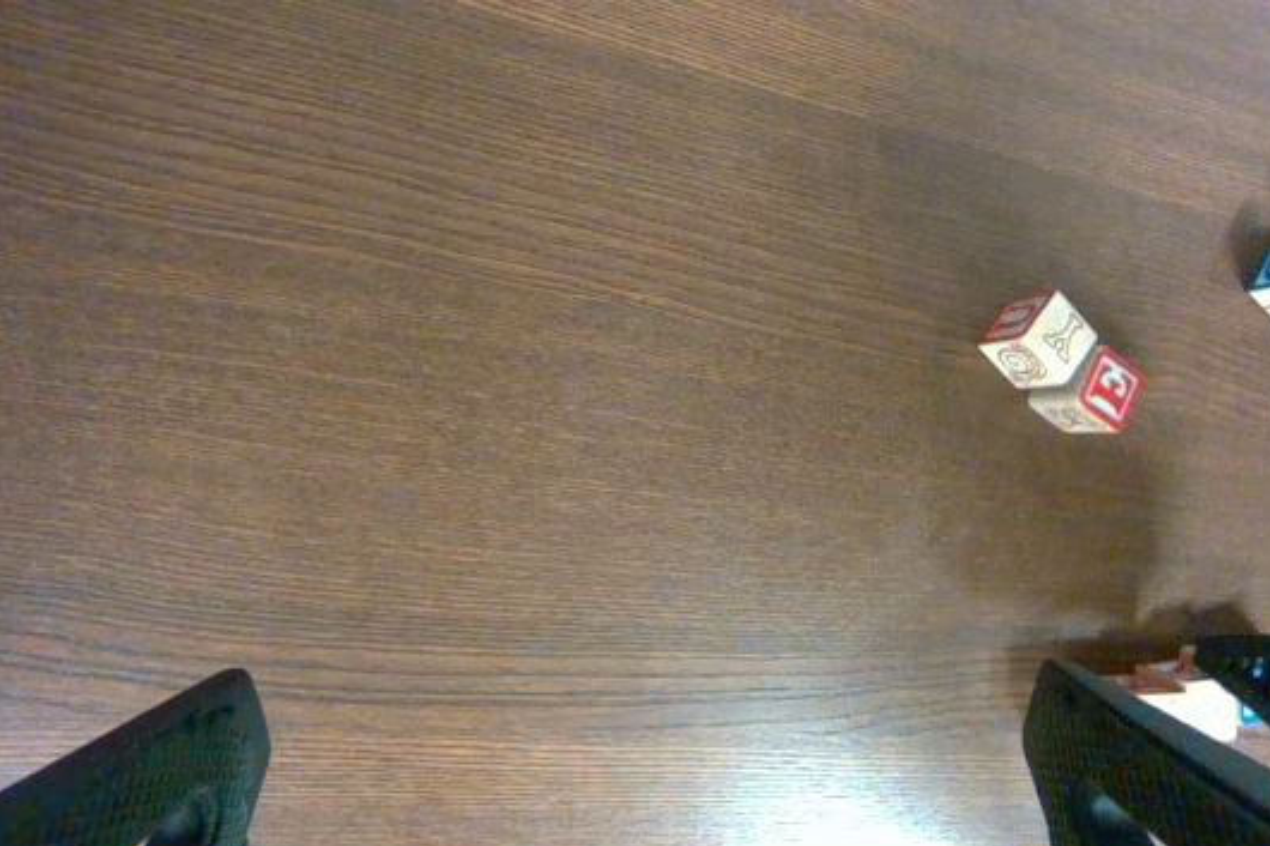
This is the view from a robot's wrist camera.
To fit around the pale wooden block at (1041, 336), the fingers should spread 40 mm.
